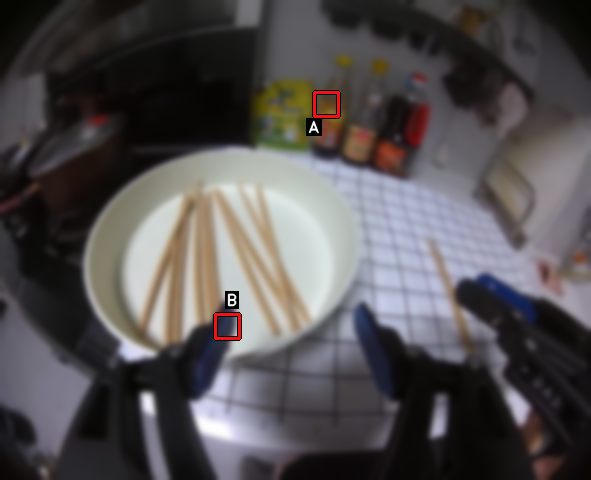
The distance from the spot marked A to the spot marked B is 46 centimetres.
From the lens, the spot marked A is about 40 centimetres away.
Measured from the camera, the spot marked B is 10 centimetres away.
